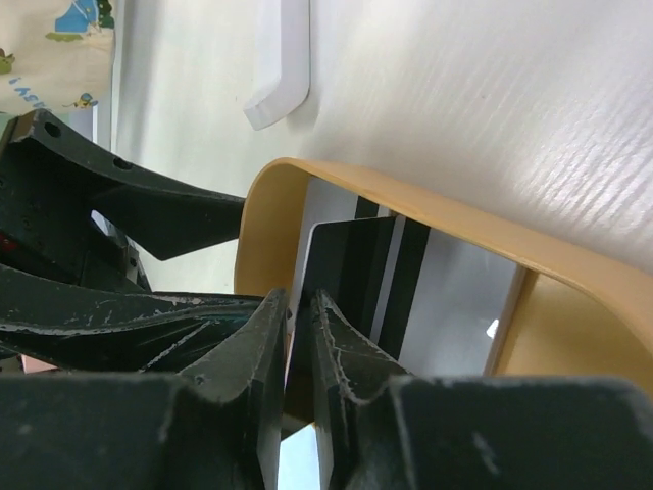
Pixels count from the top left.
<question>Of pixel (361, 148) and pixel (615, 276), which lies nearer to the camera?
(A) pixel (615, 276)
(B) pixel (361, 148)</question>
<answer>A</answer>
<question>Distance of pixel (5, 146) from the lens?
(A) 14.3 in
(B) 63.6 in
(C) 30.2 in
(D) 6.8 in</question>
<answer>D</answer>
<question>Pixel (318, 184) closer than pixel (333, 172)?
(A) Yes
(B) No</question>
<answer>B</answer>
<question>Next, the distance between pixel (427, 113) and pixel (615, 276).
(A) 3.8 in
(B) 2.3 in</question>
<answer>A</answer>
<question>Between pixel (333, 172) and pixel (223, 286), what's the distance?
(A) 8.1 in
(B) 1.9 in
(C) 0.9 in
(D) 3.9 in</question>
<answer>A</answer>
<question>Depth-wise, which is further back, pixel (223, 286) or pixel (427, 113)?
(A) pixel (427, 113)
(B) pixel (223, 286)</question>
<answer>B</answer>
